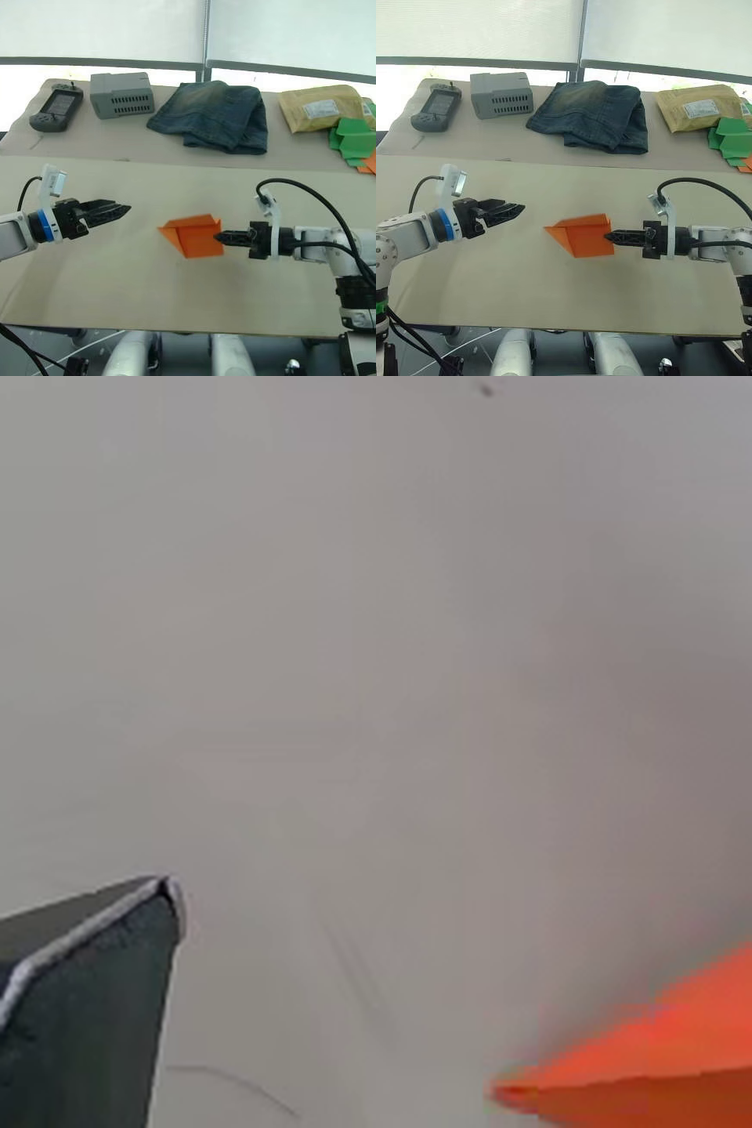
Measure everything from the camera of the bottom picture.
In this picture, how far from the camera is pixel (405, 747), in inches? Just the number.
9.2
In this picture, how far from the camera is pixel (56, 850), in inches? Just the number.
7.6
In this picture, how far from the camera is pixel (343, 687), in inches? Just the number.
9.3
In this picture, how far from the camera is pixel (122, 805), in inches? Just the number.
8.0
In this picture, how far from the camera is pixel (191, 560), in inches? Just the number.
9.4
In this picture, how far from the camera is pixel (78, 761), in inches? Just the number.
8.0
